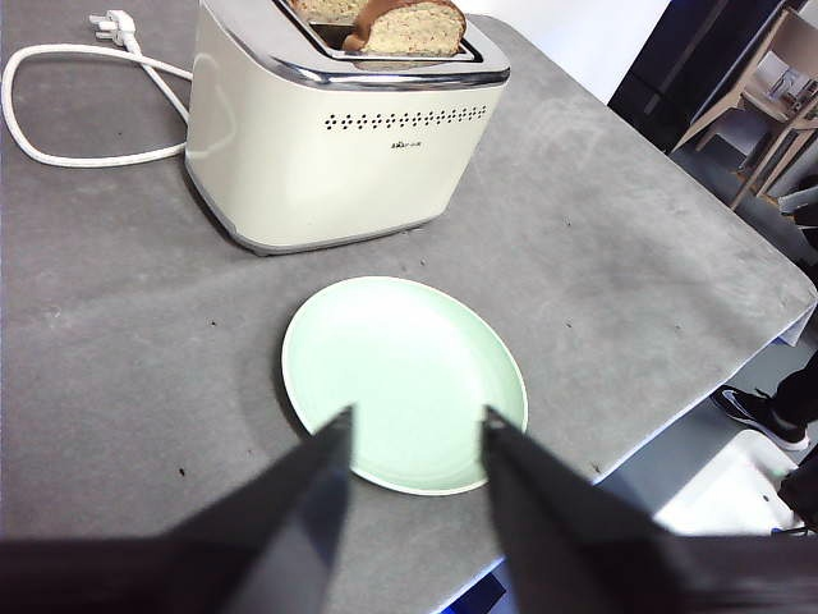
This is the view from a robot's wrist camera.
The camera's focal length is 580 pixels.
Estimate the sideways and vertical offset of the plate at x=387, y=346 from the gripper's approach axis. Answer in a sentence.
In the end effector's frame, pointing the fingers straight at the plate at x=387, y=346 calls for a shift of 2.5cm to the left and 12.8cm down.

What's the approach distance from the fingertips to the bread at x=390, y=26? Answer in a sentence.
Along the tool axis, the bread at x=390, y=26 sits beyond the tool tip by 34.6cm.

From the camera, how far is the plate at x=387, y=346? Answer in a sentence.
The distance between the lens and the plate is 48.4cm.

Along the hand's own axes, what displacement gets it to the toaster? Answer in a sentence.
In the end effector's own frame, reaching the toaster takes a move of 7.0cm to the left, 3.3cm up and 32.4cm forward.

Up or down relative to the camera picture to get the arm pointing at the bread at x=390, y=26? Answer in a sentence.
To line up on the bread at x=390, y=26, the camera view shows the gripper should go up.

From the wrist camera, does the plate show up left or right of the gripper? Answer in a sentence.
For alignment with the plate, the direction of travel is left.

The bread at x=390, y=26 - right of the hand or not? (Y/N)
N

